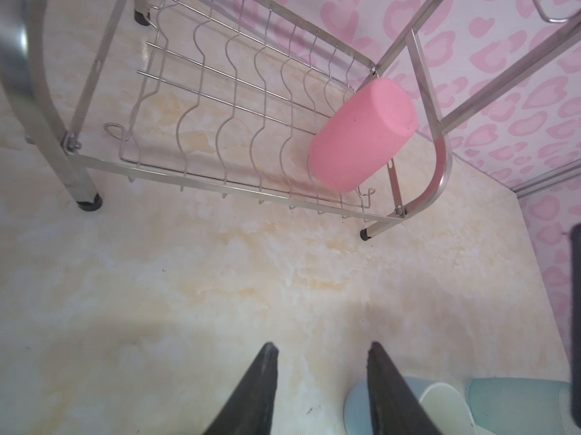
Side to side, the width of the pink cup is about 69 mm.
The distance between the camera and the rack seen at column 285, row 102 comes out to 373 mm.
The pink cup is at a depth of 217 mm.
